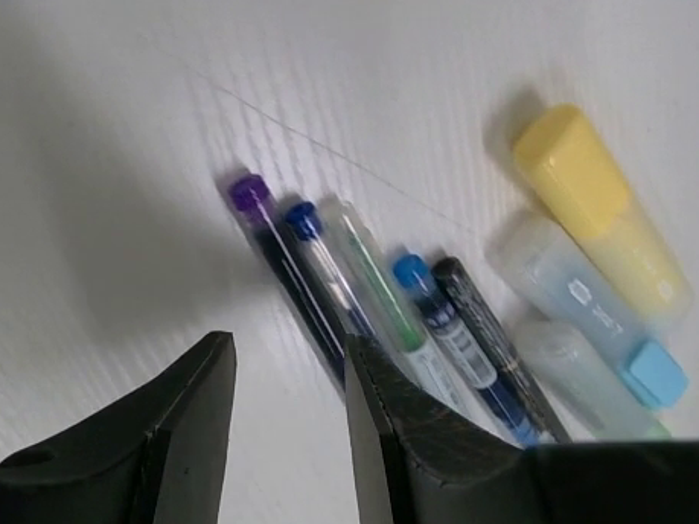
Measure the width of the yellow highlighter from the image.
Answer: roughly 2 centimeters
What's the z-distance of the pen seen at [450, 273] from the camera?
Answer: roughly 18 centimeters
depth from camera for the blue cap seen at [652, 375]
Answer: roughly 23 centimeters
Can you tell how far the yellow highlighter is from the camera?
Answer: roughly 17 centimeters
